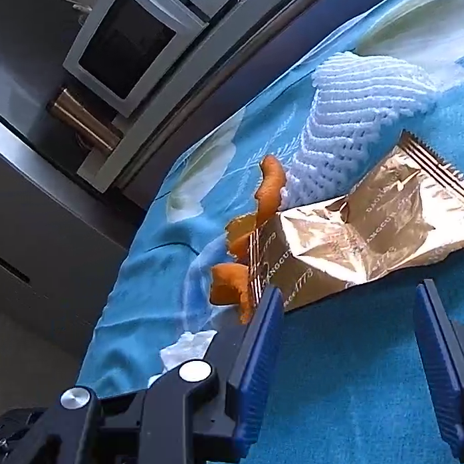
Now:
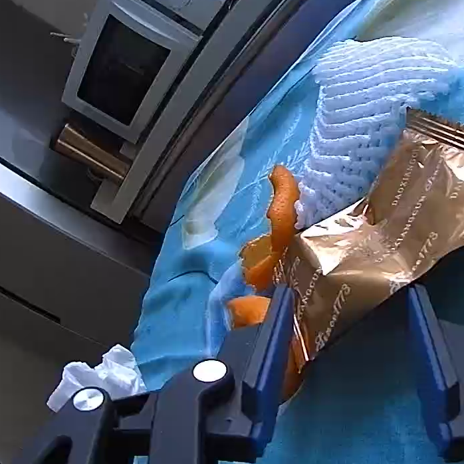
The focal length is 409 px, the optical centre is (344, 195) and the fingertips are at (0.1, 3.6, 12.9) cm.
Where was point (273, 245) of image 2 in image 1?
[257, 222]
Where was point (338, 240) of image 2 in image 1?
[312, 228]
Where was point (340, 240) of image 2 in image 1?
[315, 229]
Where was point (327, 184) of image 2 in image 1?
[311, 176]
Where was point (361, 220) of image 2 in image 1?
[337, 216]
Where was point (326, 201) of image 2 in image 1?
[308, 190]
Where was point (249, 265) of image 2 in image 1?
[233, 238]
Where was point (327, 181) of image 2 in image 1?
[311, 173]
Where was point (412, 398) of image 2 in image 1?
[369, 375]
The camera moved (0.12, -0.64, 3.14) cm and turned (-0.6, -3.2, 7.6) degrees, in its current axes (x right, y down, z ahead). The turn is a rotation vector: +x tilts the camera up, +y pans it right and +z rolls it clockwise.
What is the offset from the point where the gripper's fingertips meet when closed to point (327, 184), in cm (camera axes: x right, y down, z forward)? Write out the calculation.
Match in image 1: (311, 176)
Lens distortion: small
Corrected for the turn = (311, 176) rotated by (0.6, 3.2, -7.6) degrees = (331, 175)
Disparity in y = 175 - 184 = -9 px, too small to triangulate
Depth by eye ≈ 19.7 cm
Right of the camera = (x - centre x) * depth / focal length = (327 - 344) * 19.7 / 409 = -0.8 cm
Down from the camera = (y - centre y) * depth / focal length = (184 - 195) * 19.7 / 409 = -0.5 cm
From the fingertips = (right, down, depth) - fingertips = (-0.8, -0.5, 19.7) - (0.1, 3.6, 12.9) = (-0.9, -4.1, 6.8) cm
Between the fingers? no
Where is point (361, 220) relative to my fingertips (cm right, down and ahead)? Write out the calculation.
Match in image 1: (337, 216)
Lens distortion: small
Corrected for the turn = (337, 216) rotated by (0.6, 3.2, -7.6) degrees = (362, 211)
Disparity in y = 211 - 220 = -9 px, too small to triangulate
Depth by eye ≈ 15.9 cm
Right of the camera = (x - centre x) * depth / focal length = (361 - 344) * 15.9 / 409 = 0.7 cm
Down from the camera = (y - centre y) * depth / focal length = (220 - 195) * 15.9 / 409 = 1.0 cm
From the fingertips = (right, down, depth) - fingertips = (0.7, 1.0, 15.9) - (0.1, 3.6, 12.9) = (0.6, -2.6, 3.0) cm
Between the fingers? no
